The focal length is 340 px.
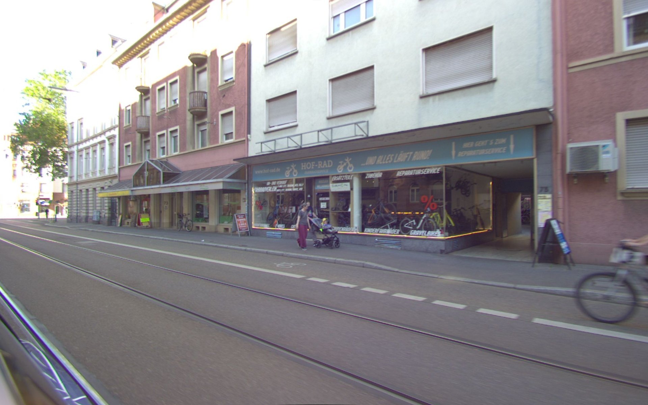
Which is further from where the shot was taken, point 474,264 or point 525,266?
point 474,264

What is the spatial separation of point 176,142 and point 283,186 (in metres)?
11.9

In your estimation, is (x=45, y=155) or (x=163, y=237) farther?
(x=45, y=155)

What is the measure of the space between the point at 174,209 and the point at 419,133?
18.9 meters

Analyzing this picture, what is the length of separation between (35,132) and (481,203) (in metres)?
44.6

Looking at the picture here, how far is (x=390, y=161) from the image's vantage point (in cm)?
1177

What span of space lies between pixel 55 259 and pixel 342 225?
9.68 metres

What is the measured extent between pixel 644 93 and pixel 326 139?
9.37m

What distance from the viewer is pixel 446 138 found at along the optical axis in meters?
10.5

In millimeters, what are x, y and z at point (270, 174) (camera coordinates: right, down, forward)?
(-2294, -1250, 16012)

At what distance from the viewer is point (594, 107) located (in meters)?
8.29

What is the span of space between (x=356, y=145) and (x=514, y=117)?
5.10 metres

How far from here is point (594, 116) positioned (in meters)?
8.28

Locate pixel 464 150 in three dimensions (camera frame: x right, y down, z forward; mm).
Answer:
(4406, -1496, 10188)

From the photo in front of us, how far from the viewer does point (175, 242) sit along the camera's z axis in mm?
15953

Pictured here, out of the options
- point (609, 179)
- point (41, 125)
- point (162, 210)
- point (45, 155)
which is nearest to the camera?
point (609, 179)

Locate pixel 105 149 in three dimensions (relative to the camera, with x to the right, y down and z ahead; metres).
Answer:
(-19.68, -4.64, 31.03)

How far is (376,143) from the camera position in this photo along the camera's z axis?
11872 millimetres

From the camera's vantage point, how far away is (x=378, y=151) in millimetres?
12114

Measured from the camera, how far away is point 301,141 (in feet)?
47.9

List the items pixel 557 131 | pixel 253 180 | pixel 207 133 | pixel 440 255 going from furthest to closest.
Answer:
pixel 207 133
pixel 253 180
pixel 440 255
pixel 557 131

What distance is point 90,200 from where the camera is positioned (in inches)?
1333

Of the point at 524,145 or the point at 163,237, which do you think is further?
the point at 163,237
